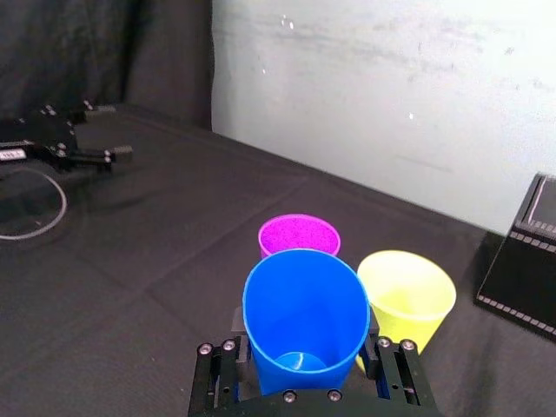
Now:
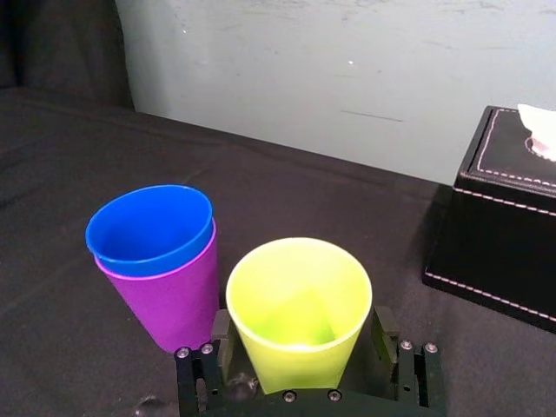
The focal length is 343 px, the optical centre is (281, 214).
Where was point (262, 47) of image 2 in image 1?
[333, 93]
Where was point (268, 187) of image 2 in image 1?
[343, 214]
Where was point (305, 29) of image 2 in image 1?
[374, 83]
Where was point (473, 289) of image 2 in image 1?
[516, 313]
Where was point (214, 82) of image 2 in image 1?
[282, 117]
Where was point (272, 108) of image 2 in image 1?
[332, 145]
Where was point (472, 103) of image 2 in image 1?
[518, 164]
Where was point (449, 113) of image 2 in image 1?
[496, 170]
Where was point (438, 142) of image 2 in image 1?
[483, 193]
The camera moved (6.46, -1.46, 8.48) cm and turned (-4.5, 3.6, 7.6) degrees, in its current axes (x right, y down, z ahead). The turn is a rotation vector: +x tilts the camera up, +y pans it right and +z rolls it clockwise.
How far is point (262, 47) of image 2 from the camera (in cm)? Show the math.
Same point in image 1: (333, 93)
Lens distortion: small
Without the rotation = (333, 93) rotated by (4.5, -3.6, -7.6) degrees = (294, 58)
Disparity in x = 294 - 262 = 32 px
Pixels from centre = 294 - 281 = 13 px
Depth = (focal length * move right - pixels from centre * move ahead) / disparity = (343 * 6.46 - 13 * 8.48) / 32 = (2215.78 - 110.24) / 32 = 2105.54 / 32 = 65.8 cm
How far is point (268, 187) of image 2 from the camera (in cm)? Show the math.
Same point in image 1: (343, 214)
Lens distortion: small
Without the rotation = (343, 214) rotated by (4.5, -3.6, -7.6) degrees = (319, 180)
Disparity in x = 319 - 268 = 51 px
Pixels from centre = 319 - 281 = 38 px
Depth = (focal length * move right - pixels from centre * move ahead) / disparity = (343 * 6.46 - 38 * 8.48) / 51 = (2215.78 - 322.24) / 51 = 1893.54 / 51 = 37.1 cm
